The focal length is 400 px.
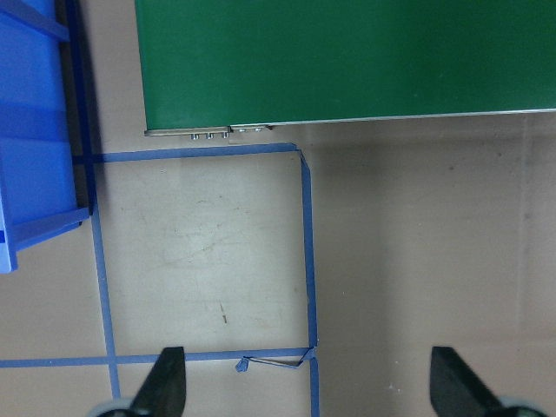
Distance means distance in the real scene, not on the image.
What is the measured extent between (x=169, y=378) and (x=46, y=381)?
0.466m

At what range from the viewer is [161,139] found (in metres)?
0.442

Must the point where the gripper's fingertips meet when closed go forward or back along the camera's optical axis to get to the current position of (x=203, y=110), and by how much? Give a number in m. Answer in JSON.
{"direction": "forward", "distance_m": 0.206}

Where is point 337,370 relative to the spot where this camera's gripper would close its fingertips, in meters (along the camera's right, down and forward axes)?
(0.056, 0.134, 0.320)

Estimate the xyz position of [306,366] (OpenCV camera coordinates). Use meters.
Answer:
(0.031, 0.186, 0.479)

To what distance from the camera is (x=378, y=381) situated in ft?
1.581

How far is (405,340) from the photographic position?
0.474m

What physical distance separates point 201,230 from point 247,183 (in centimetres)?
7.5

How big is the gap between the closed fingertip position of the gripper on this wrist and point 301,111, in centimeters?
25.2

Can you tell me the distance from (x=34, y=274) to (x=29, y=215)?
0.451 ft

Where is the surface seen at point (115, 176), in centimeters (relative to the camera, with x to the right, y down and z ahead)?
(-18.4, -3.7, 44.9)

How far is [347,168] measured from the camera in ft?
1.460

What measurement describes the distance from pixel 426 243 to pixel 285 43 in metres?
0.265

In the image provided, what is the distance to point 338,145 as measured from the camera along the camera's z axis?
441mm

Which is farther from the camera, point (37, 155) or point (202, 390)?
point (202, 390)

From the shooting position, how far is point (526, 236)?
45.5cm

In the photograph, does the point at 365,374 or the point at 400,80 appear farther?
the point at 365,374

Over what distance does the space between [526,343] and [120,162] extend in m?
0.513

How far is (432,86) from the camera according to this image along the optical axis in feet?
1.188

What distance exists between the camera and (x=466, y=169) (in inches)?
17.48

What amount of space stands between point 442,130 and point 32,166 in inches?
16.25

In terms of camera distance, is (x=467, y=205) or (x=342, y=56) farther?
(x=467, y=205)

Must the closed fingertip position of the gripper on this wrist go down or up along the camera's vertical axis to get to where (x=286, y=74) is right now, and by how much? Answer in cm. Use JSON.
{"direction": "up", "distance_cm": 18.0}

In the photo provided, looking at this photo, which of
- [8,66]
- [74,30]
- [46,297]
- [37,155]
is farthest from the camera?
[46,297]

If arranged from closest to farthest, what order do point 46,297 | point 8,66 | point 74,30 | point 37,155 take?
point 8,66
point 37,155
point 74,30
point 46,297

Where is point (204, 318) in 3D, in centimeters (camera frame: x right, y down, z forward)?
(-8.9, 12.7, 47.2)

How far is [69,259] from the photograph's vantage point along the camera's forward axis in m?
0.463
